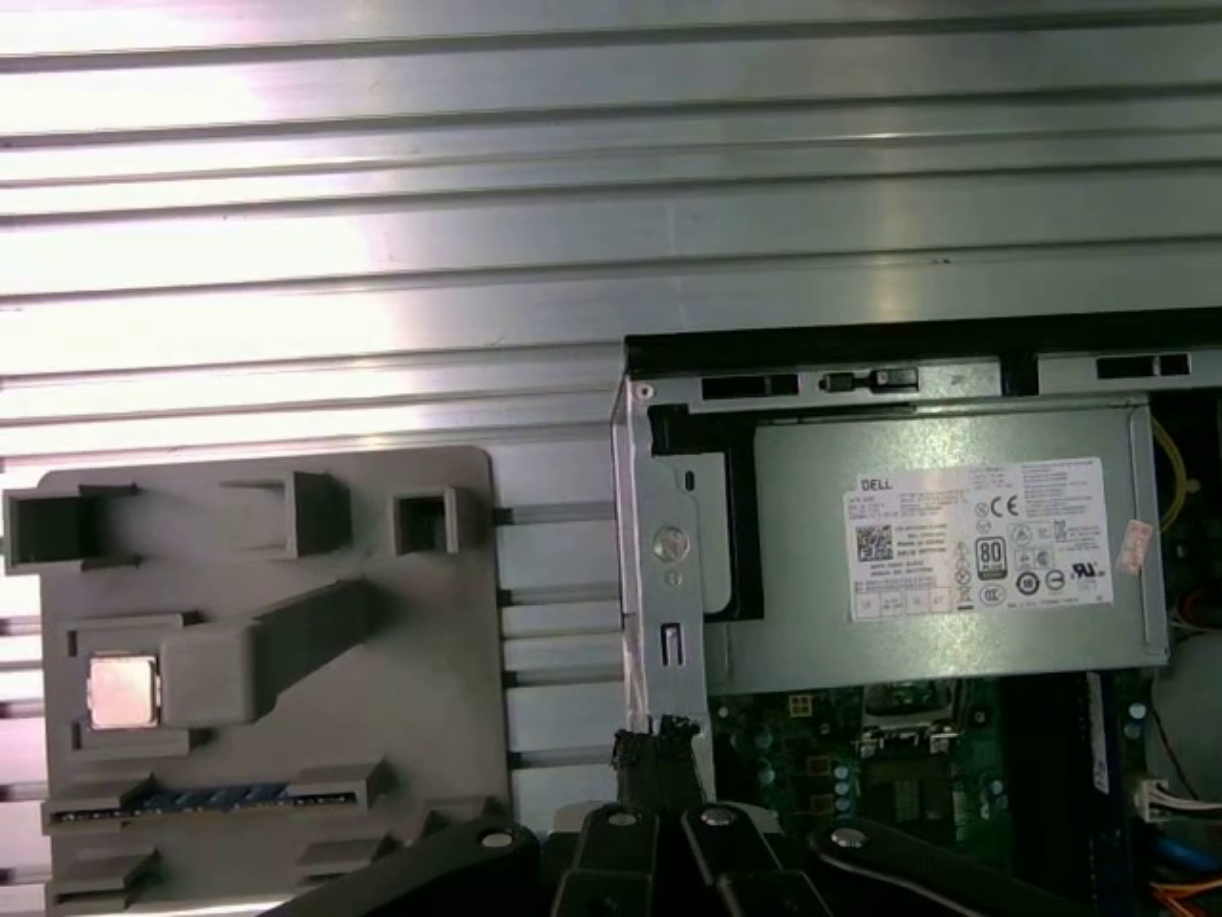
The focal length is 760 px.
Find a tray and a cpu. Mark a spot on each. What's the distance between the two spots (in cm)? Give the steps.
Tray: at (289, 652), depth ≈ 26.5 cm
Cpu: at (121, 694), depth ≈ 34.6 cm
Offset in the image plane ≈ 12.0 cm
Depth offset = 34.6 − 26.5 = 8.1 cm
Distance = √(offset in the image plane² + depth offset²) = √(12.0² + 8.1²) = 14.5 cm
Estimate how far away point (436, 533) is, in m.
0.358
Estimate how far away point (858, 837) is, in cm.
10.6
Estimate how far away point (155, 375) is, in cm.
37.2
